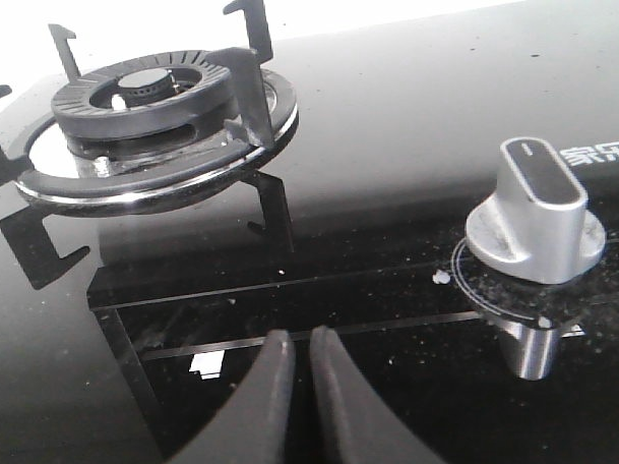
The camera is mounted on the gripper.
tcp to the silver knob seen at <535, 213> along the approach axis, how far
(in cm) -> about 4.2 cm
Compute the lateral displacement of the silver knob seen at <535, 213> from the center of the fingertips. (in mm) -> right 70 mm
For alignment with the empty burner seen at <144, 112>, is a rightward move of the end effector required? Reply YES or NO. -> NO
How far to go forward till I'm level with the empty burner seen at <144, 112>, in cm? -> about 18.9 cm
